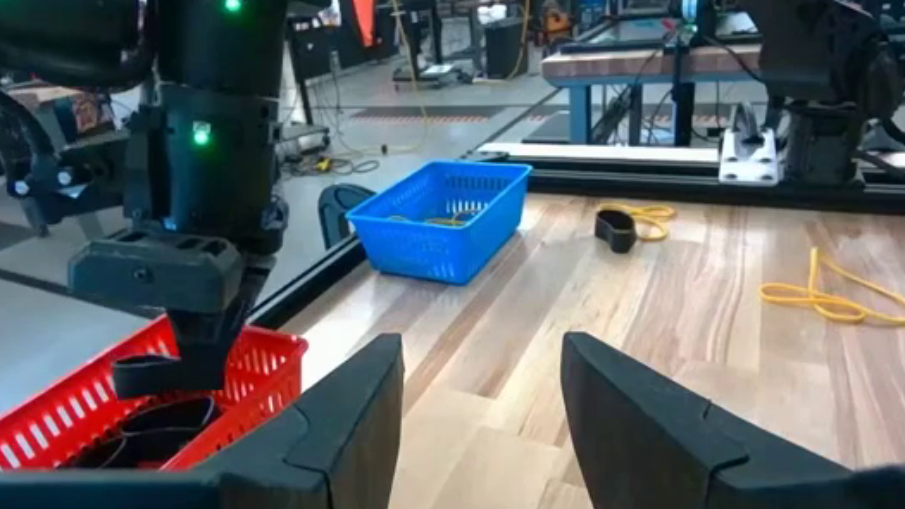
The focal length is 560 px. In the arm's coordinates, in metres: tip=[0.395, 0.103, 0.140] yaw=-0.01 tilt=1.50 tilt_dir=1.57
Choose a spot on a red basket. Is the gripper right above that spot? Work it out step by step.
Red basket: at (73, 414)
Going straight down, the gripper lands: below the picture
Offset right in the picture ~ -0.219 m
Offset up in the picture ~ 0.143 m
Picture right, in the arm's axes = (cos(yaw), sin(yaw)) = (cos(-0.01), sin(-0.01)) = (1.000, -0.010)
Picture up, in the arm's axes = (-sin(yaw), cos(yaw)) = (0.010, 1.000)
Move = offset right * picture right + offset up * picture up = -0.219 * (1.000, -0.010) + 0.143 * (0.010, 1.000) = (-0.218, 0.145) m
Target = tip + move = (0.395, 0.103) + (-0.218, 0.145) = (0.177, 0.248) m
Length of the move = sqrt((-0.218)**2 + 0.145**2) = 0.262 m
Lined up (within 0.02 m)? 0.262 >= 0.02, so no
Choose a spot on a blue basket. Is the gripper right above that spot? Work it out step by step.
Blue basket: at (418, 249)
Going straight down, the gripper lands: below the picture
Offset right in the picture ~ -0.040 m
Offset up in the picture ~ 0.317 m
Picture right, in the arm's axes = (cos(yaw), sin(yaw)) = (cos(-0.01), sin(-0.01)) = (1.000, -0.010)
Picture up, in the arm's axes = (-sin(yaw), cos(yaw)) = (0.010, 1.000)
Move = offset right * picture right + offset up * picture up = -0.040 * (1.000, -0.010) + 0.317 * (0.010, 1.000) = (-0.037, 0.317) m
Target = tip + move = (0.395, 0.103) + (-0.037, 0.317) = (0.358, 0.420) m
Length of the move = sqrt((-0.037)**2 + 0.317**2) = 0.319 m
Lined up (within 0.02 m)? 0.319 >= 0.02, so no
